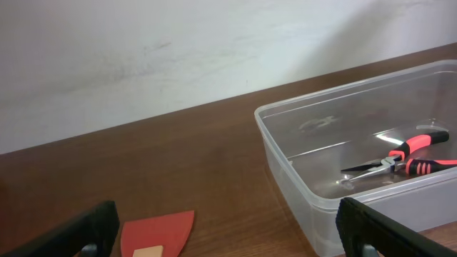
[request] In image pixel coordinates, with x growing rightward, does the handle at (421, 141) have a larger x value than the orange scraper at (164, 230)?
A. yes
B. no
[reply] A.
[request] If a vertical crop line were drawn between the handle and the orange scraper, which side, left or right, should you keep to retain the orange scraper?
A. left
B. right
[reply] A.
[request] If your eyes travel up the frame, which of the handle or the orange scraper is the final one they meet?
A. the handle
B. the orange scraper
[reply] A.
